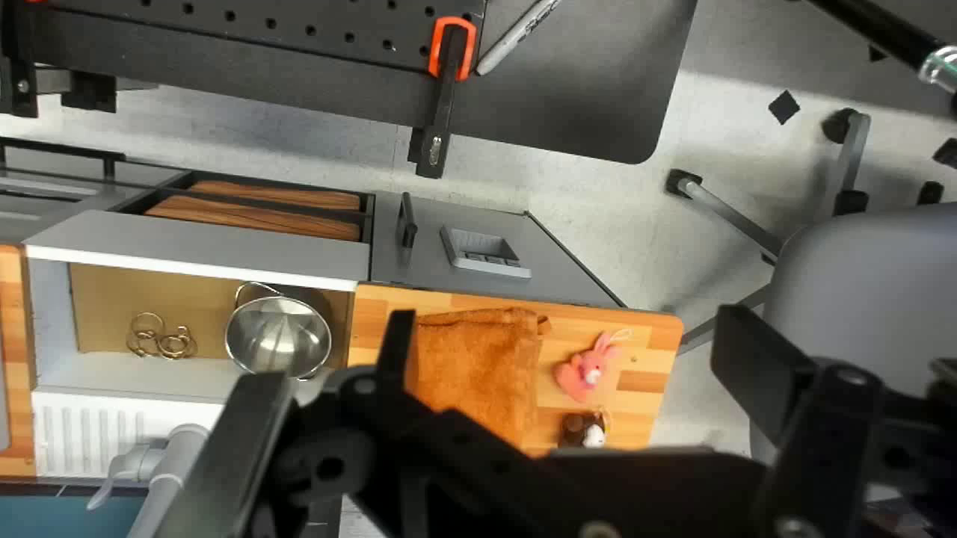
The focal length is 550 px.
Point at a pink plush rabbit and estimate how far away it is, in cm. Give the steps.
Location: (579, 372)
Endpoints: (565, 391), (606, 332)
Size in pixels = √((606 - 565)² + (391 - 332)²) = 72 px
Real size ≈ 8.8 cm
Distance = focal length · real size / size in pixels = 550 · 8.8 / 72 = 67.2 cm
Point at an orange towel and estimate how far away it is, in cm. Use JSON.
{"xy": [480, 344], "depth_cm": 61.2}
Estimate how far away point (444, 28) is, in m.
0.376
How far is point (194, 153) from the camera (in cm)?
105.3
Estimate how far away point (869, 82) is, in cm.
118.9
